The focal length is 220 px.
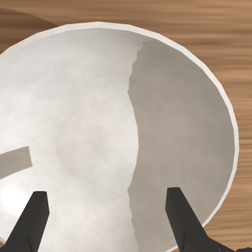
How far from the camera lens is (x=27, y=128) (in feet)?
0.57

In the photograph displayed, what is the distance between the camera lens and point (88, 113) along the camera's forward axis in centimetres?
18.3

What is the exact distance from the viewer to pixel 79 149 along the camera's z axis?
194 mm

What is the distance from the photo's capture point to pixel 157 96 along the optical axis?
0.18 m

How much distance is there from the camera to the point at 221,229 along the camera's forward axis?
25.5cm

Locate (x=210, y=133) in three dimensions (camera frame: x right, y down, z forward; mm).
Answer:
(64, 5, 172)

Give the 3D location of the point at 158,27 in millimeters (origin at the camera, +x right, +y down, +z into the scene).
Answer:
(24, -74, 168)

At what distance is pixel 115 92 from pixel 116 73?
17 millimetres

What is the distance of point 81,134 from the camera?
18.9cm

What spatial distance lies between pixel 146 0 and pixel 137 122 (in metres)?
0.09

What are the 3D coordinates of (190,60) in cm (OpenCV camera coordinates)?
(3.8, -3.8, 13.2)

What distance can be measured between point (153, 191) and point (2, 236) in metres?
0.13

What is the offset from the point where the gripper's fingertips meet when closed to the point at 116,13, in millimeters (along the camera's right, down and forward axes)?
(4, -126, 28)

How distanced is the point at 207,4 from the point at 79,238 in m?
0.22

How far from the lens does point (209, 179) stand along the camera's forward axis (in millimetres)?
184

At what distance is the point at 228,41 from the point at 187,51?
0.227ft

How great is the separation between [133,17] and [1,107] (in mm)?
114

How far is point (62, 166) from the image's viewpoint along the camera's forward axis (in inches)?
7.81

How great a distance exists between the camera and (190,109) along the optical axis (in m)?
0.17
